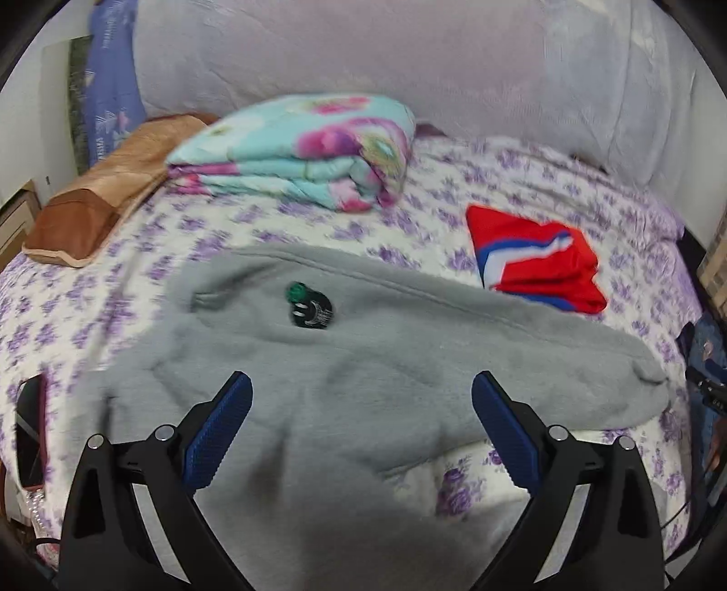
* **the spot at [313, 219] camera distance (mm):** 377
* **the spot at [195, 237] depth (mm):** 332
* **the purple-flowered bedsheet seen at [136, 282] distance from viewpoint (mm):** 267
* **camera depth of the spot at [488, 123] (mm):** 583
